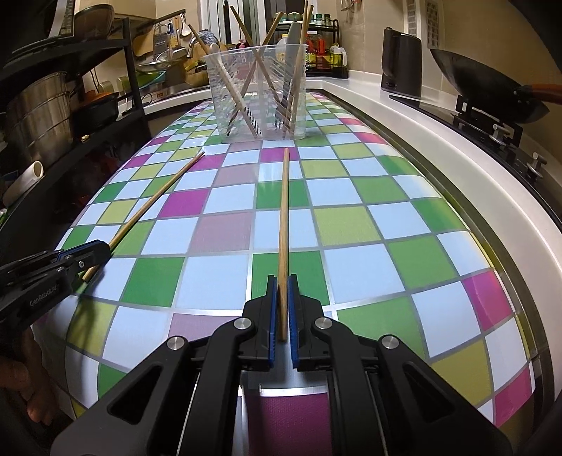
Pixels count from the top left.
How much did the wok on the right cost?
I can't tell its price from the photo.
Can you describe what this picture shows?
A black gripper is at a thin wooden stick over a colorful checkered tabletop in a kitchen, with another stick at the left, a clear container of sticks farther back and a wok on a stove at the right.
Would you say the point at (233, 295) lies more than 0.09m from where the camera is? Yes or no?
yes
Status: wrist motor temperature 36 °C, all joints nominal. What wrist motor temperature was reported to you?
The reported wrist motor temperature is 36 °C.
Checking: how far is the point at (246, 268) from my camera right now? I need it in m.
approx. 0.146m
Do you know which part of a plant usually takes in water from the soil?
The roots usually take in water from the soil.
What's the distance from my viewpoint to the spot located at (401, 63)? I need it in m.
approx. 0.464m
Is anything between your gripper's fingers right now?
Yes, the end of a thin wooden stick is between my black gripper fingers.
